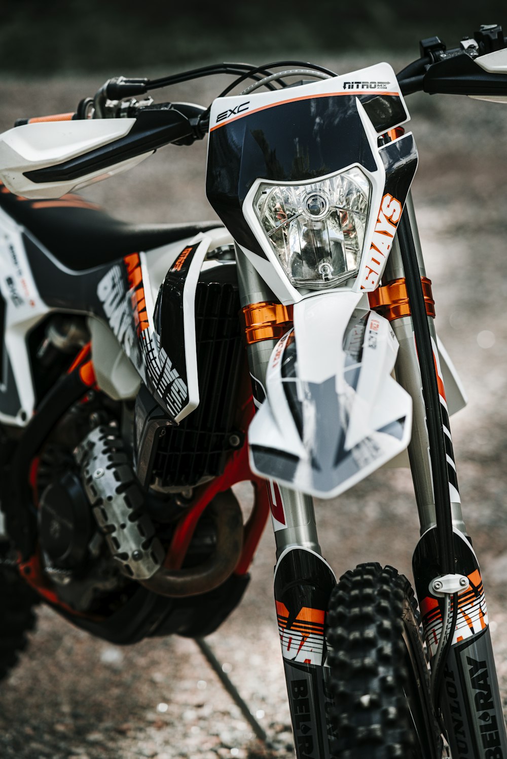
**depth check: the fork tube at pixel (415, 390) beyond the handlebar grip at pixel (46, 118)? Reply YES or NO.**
NO.

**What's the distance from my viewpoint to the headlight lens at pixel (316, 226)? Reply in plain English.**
In camera coordinates, the headlight lens at pixel (316, 226) has a depth of 176.8 cm.

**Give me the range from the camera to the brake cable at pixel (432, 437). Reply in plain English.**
Seen from the camera, the brake cable at pixel (432, 437) lies at a depth of 178.8 cm.

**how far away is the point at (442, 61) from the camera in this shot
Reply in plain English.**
From where the picture was taken, the point at (442, 61) is about 185.4 cm away.

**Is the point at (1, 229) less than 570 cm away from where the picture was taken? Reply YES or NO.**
YES.

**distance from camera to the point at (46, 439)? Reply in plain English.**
From where the picture was taken, the point at (46, 439) is about 250.5 cm away.

